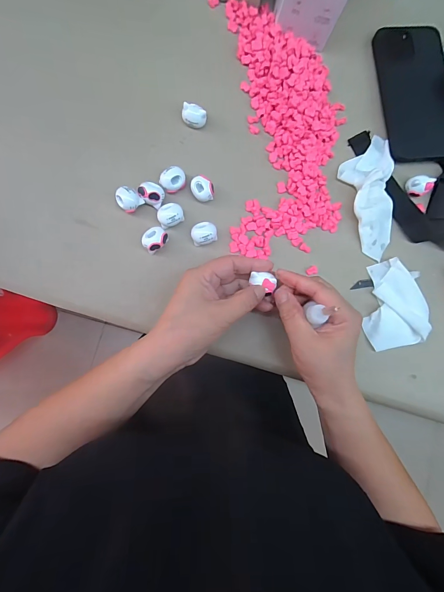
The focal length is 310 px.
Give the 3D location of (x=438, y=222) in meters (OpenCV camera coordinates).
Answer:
(0.238, -0.081, 0.344)

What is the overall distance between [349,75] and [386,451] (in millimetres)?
417

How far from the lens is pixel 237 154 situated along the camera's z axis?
0.343m

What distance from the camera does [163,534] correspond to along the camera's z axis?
0.333 metres

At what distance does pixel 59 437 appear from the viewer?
0.259 m

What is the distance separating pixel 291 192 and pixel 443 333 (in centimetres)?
23.2

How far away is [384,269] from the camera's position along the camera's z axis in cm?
34.2

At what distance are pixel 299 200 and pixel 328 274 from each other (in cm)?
8.6

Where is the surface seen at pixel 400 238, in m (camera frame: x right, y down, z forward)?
(0.202, -0.065, 0.354)

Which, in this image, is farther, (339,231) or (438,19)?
(438,19)

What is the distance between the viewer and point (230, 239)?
33.1 centimetres

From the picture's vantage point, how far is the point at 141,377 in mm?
270

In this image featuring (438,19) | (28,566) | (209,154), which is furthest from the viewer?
(438,19)

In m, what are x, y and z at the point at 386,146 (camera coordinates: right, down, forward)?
(0.189, -0.171, 0.357)

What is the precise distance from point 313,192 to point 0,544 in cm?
41.2

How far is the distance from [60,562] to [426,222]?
484 mm

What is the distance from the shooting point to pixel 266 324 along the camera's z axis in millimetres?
324

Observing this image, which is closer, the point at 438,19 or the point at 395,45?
the point at 395,45

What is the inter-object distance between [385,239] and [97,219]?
12.36 inches

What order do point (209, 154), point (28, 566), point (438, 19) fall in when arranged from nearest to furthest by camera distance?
1. point (28, 566)
2. point (209, 154)
3. point (438, 19)

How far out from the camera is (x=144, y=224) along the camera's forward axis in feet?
1.075

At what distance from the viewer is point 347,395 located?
27.7 cm

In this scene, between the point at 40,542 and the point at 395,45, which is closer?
the point at 40,542
